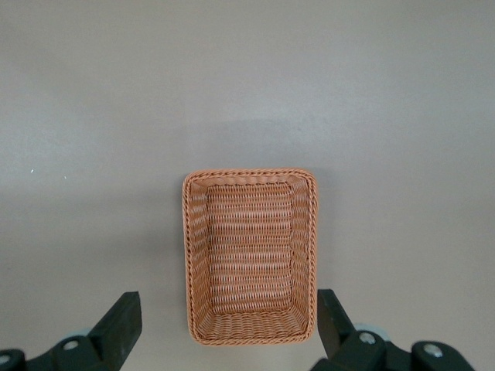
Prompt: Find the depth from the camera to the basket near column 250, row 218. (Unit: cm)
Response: Around 60.0 centimetres

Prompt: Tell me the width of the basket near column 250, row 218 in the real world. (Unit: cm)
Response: Around 23.8 centimetres

